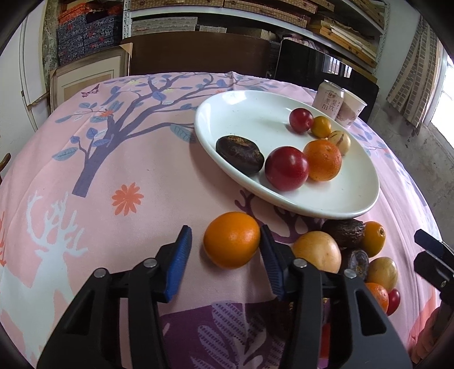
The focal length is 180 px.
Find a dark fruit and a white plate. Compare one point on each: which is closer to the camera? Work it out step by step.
Dark fruit: at (237, 150), depth ~ 15.3 cm
White plate: at (256, 115), depth ~ 26.2 cm
Compare the depths: 15.3 < 26.2
Closer to the camera: dark fruit
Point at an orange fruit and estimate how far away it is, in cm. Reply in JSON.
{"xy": [323, 156], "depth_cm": 15.6}
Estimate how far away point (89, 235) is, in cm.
11.1
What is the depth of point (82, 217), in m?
0.12
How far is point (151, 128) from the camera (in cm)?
20.9
